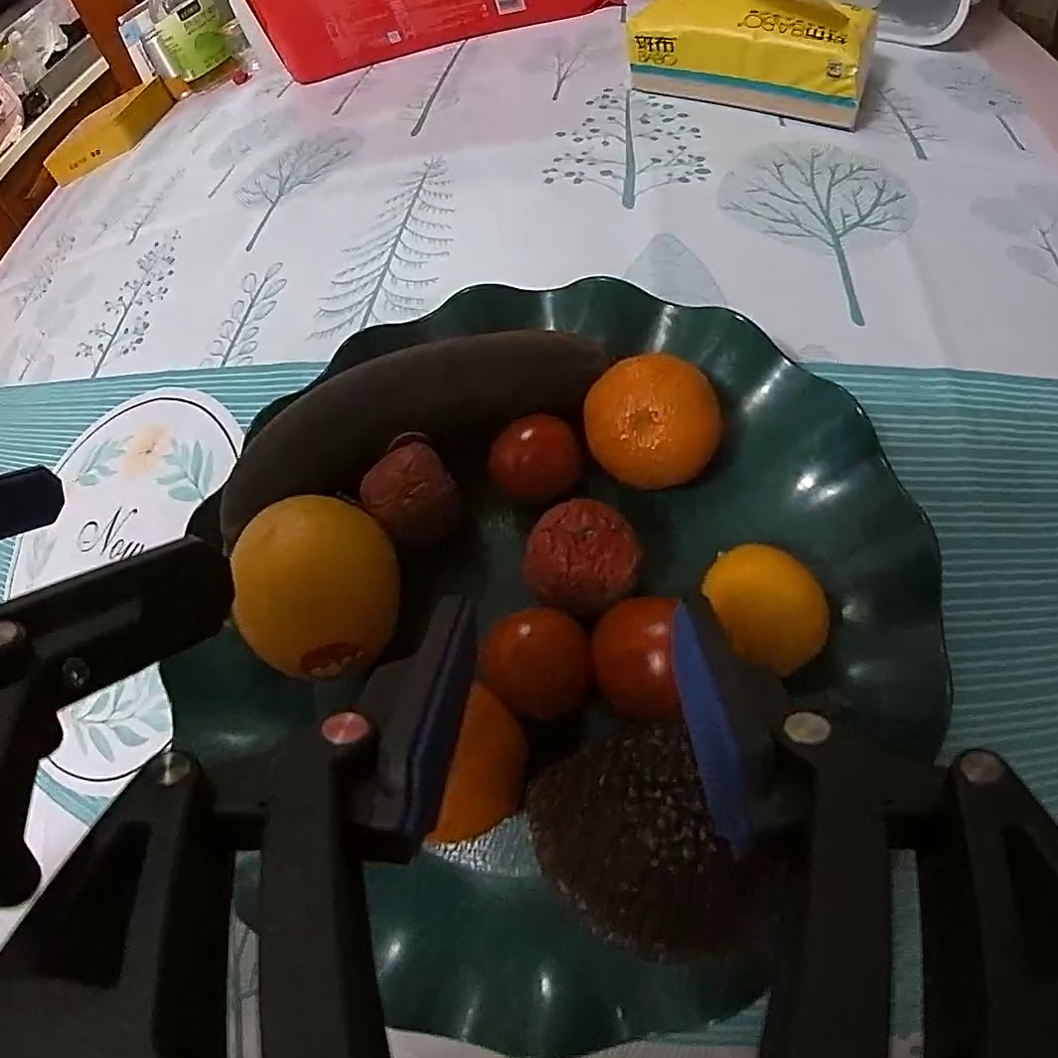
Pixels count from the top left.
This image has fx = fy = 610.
the dark green scalloped plate at (484,961)–the big yellow-orange fruit at (313,561) distance (m) = 0.119
breadth of the wrinkled red fruit at (583,552) (m) = 0.031
deeper object, the big yellow-orange fruit at (313,561) vs the dark rough fruit at (412,494) = dark rough fruit
